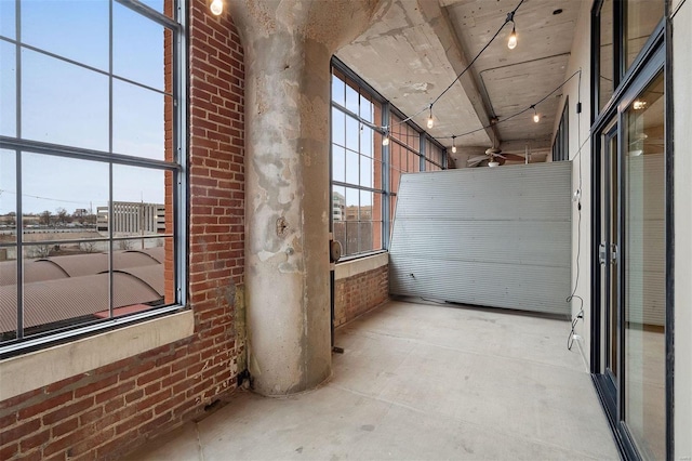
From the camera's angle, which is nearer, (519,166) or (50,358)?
(50,358)

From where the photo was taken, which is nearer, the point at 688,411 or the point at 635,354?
the point at 688,411

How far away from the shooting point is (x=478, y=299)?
4.93 m

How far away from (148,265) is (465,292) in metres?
4.18

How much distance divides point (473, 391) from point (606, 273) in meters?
1.41

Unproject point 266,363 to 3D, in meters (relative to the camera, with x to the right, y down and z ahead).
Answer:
(-0.63, 1.04, 2.60)

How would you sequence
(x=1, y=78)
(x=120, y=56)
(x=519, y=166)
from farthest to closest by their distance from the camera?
1. (x=519, y=166)
2. (x=120, y=56)
3. (x=1, y=78)

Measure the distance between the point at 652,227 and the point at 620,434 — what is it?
1.29m

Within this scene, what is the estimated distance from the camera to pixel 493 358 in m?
3.28

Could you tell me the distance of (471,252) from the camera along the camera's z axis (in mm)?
4996

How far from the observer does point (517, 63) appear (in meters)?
4.79

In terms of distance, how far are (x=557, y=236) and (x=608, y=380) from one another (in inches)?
90.6

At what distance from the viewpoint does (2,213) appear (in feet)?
5.36

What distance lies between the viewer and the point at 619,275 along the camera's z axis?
2.09m

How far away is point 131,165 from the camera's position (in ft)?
6.91

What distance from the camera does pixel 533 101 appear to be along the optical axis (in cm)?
621

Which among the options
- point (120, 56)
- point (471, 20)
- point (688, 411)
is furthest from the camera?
point (471, 20)

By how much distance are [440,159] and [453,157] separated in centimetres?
71

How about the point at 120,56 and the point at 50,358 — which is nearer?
the point at 50,358

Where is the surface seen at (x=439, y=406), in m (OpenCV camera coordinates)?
(0.69, 1.30, 2.44)

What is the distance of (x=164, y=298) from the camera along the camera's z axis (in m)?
2.38

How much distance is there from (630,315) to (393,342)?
2.18 metres

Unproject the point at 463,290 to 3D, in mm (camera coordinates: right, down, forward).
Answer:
(1789, 915, 5035)
